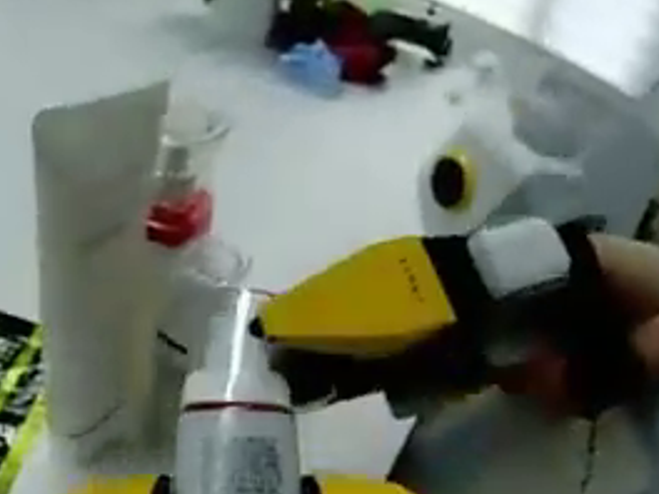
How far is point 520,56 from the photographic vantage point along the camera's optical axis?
6.996 ft

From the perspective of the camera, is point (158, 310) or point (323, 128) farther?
point (323, 128)

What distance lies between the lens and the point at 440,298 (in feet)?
0.484

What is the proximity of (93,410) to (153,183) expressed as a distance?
0.105 meters

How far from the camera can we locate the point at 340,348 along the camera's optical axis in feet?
0.441

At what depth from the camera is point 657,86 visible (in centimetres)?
196.8

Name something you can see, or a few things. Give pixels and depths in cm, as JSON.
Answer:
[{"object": "standing white tube", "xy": [98, 265], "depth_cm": 16.7}]

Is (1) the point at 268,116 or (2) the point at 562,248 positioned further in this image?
(1) the point at 268,116

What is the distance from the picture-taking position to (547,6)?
2031 millimetres

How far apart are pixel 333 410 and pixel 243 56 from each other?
0.780 m

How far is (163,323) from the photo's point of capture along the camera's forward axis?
21.2 cm

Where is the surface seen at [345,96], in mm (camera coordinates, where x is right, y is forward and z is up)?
(35, 920, 267)

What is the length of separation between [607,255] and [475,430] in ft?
0.512

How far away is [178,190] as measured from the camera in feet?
0.675

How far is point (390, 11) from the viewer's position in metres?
1.480

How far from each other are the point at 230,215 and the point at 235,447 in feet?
1.223

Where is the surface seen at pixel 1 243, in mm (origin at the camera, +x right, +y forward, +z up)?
(-237, 332, 3)

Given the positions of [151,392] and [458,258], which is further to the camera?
[151,392]
